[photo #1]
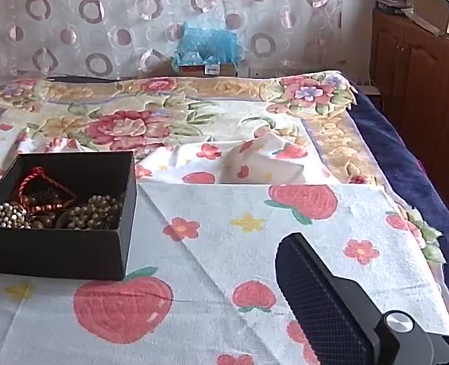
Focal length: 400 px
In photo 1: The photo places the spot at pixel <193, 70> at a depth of one hundred ninety-five centimetres.
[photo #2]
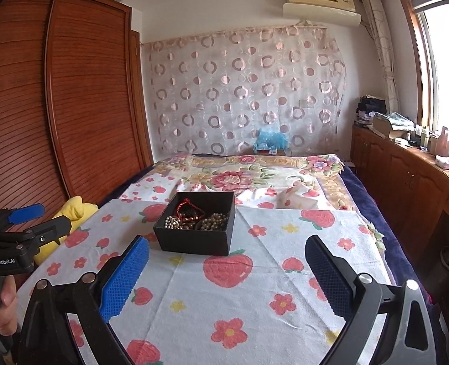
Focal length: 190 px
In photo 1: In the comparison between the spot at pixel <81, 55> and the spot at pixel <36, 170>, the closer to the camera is the spot at pixel <36, 170>.
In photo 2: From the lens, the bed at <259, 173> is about one hundred twenty-seven centimetres away.
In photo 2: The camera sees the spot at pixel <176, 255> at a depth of thirty-two centimetres.
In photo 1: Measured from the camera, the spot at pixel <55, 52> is two hundred one centimetres away.
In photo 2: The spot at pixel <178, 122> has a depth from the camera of two hundred twenty centimetres.
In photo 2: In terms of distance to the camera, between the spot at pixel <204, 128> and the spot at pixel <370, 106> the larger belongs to the spot at pixel <204, 128>.
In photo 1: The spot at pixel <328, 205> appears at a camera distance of forty-two centimetres.
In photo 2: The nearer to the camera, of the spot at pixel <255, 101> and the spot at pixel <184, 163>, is the spot at pixel <184, 163>.
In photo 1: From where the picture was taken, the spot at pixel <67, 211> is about thirty-seven centimetres away.
